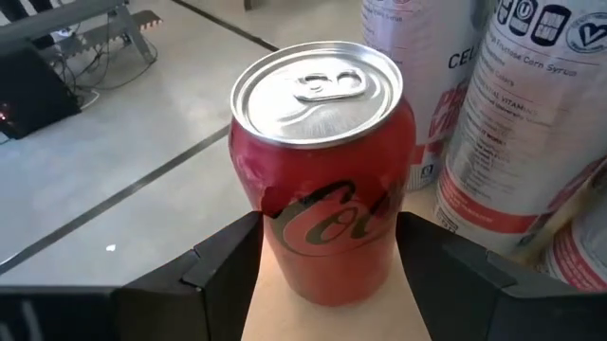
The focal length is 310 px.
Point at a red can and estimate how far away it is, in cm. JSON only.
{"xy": [323, 132], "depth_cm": 8.5}
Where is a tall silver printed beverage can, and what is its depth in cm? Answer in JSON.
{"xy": [527, 148], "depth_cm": 11.3}
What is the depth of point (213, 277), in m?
0.063
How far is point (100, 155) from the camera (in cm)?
186.0
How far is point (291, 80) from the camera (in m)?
0.102
